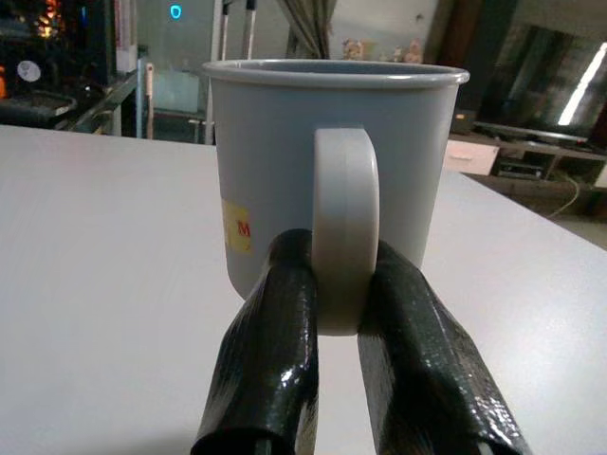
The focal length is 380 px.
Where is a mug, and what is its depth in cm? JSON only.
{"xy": [332, 146], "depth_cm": 8.2}
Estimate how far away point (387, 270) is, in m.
0.075
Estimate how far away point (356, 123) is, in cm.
9.7
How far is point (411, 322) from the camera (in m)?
0.063
